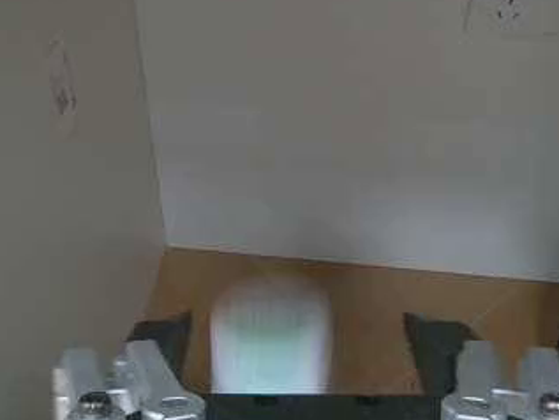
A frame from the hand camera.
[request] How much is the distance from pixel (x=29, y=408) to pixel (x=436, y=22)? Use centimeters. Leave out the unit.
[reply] 51.8
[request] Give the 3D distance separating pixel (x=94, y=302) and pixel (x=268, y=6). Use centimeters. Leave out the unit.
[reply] 34.2
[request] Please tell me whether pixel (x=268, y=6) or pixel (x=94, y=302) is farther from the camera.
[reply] pixel (x=268, y=6)
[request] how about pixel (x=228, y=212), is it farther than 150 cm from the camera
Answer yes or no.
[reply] no
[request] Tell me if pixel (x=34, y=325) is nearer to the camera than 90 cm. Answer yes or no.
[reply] yes
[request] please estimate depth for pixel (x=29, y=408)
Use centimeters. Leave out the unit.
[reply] 46.6
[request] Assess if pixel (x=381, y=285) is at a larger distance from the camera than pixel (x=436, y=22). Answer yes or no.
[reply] yes
